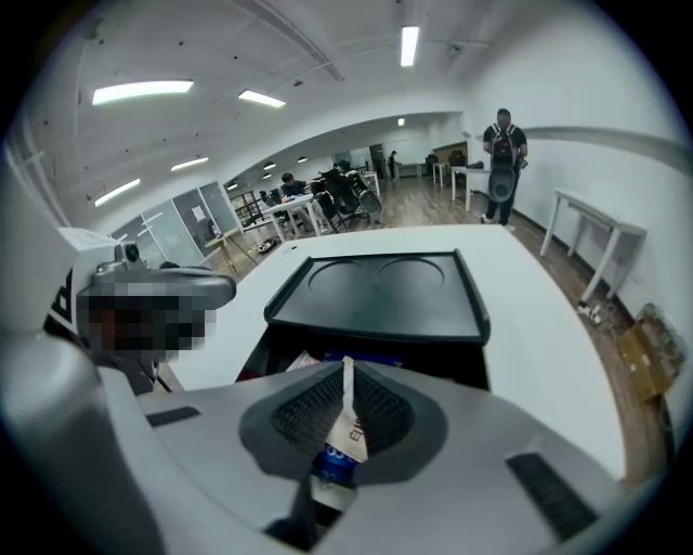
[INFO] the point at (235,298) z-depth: 0.40 m.
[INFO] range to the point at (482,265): 0.27 m.
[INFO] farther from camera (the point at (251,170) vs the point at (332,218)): The point at (251,170).
